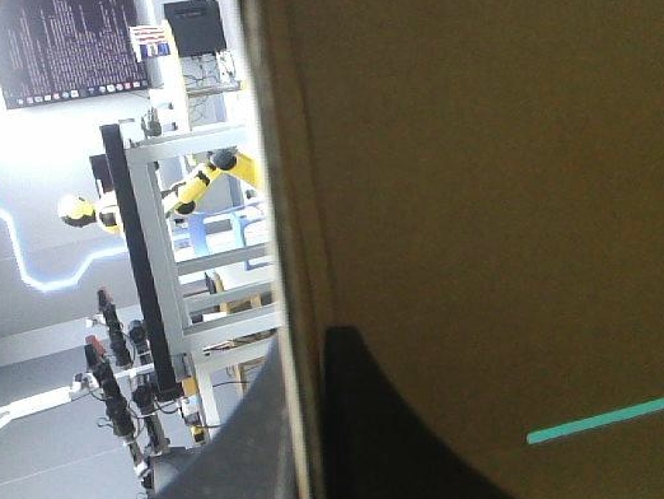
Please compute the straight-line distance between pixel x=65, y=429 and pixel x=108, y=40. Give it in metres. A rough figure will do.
About 2.6 m, straight-line.

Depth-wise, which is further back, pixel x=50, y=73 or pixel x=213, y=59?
Pixel x=50, y=73 is more distant.

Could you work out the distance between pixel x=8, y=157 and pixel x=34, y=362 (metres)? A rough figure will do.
They're about 1.5 m apart.

